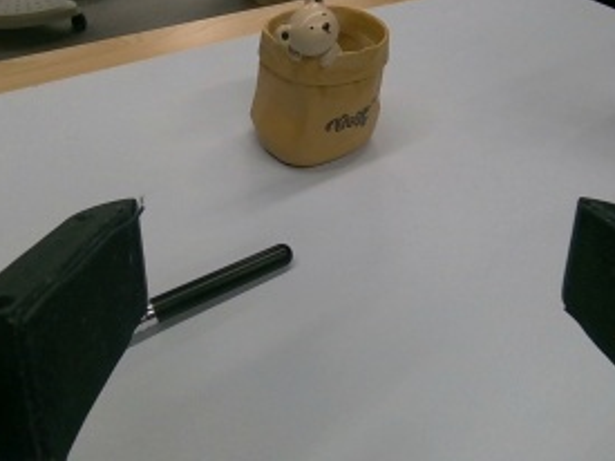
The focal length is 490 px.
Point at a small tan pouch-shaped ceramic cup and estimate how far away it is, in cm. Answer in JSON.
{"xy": [316, 106], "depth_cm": 28.2}
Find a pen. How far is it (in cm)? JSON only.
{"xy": [240, 274], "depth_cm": 23.8}
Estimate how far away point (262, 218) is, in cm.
27.9
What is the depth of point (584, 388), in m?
0.212
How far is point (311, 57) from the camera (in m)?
0.262
